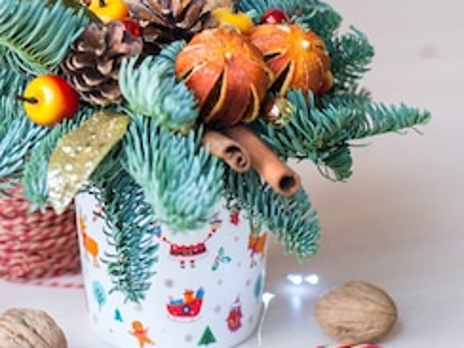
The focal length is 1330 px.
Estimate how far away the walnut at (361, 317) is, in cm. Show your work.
Edges: (315, 313), (398, 313)
Actual size ≈ 4.6 cm
Size in pixels = 398 - 315 = 83 px
Distance from the camera = focal length * actual size / size in pixels = 1330 * 4.6 / 83 = 73.7 cm
